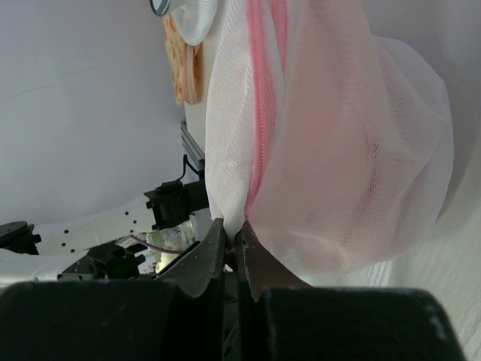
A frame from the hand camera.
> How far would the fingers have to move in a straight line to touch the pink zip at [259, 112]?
0.063 metres
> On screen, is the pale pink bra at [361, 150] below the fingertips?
No
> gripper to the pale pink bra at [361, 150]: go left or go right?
Right
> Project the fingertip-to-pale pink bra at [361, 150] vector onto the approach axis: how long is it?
0.023 metres
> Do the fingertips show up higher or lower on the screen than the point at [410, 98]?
Lower
